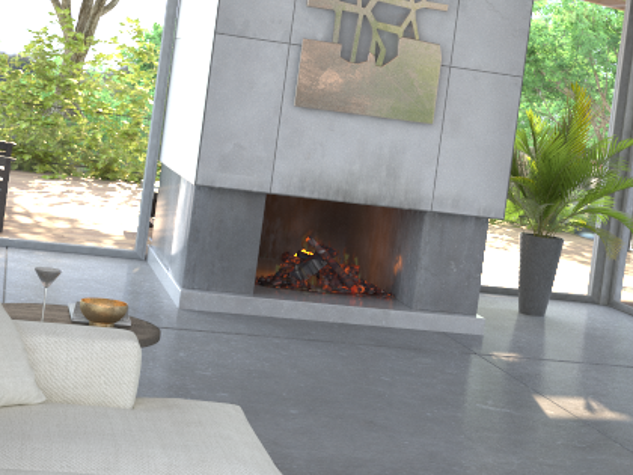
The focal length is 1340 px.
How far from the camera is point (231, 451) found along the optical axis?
4.05m

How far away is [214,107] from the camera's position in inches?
324

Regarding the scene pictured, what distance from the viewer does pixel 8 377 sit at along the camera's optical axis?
4180 mm

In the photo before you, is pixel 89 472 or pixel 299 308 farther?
pixel 299 308

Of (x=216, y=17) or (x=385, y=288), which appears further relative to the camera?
(x=385, y=288)

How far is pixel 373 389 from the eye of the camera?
6.67 meters

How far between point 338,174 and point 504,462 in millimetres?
3240

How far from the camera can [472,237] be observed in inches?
348

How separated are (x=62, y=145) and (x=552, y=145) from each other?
3.70 m

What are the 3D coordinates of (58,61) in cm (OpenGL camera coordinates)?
(-194, 133, -1009)

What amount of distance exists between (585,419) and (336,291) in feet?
8.98

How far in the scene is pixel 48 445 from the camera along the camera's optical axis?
3.86 meters

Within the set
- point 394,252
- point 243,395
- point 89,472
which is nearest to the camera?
point 89,472

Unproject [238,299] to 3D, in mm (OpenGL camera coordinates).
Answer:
(-481, -380, -8423)

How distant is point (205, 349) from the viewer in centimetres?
717

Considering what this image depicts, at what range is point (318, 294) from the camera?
8922 mm

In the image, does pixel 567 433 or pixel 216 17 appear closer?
pixel 567 433

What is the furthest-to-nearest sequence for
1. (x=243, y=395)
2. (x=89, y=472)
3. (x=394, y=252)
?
(x=394, y=252) > (x=243, y=395) > (x=89, y=472)

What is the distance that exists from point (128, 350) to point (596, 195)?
240 inches

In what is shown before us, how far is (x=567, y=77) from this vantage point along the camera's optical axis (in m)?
11.0

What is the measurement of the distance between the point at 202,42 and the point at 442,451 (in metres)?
3.91

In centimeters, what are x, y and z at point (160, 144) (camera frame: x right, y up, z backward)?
(-120, 73, -1036)

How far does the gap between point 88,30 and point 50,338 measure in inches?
238
